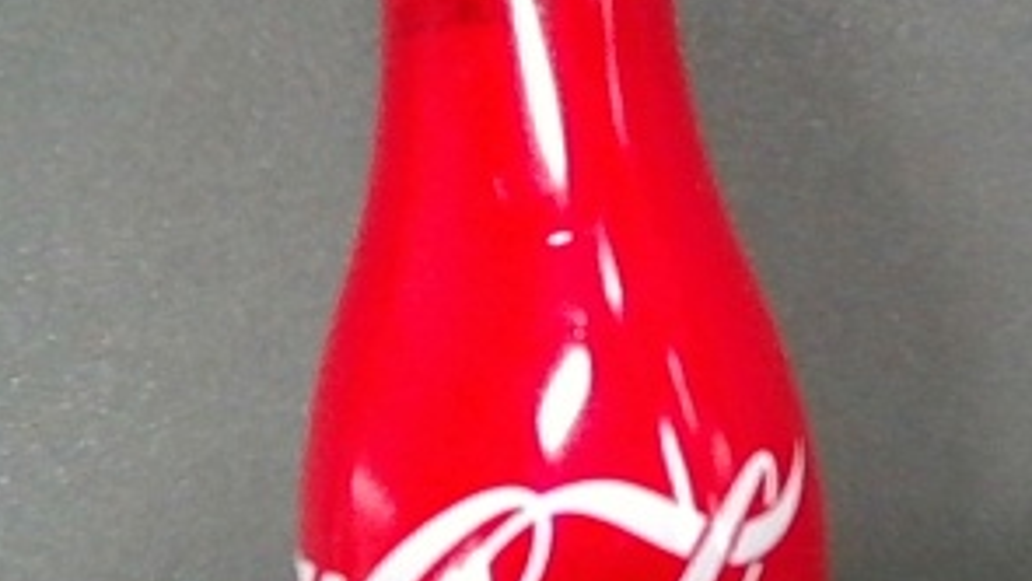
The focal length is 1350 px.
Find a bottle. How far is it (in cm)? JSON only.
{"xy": [557, 519], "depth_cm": 10.8}
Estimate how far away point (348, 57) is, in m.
0.155
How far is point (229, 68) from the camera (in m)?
0.156
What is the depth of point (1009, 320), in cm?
15.5
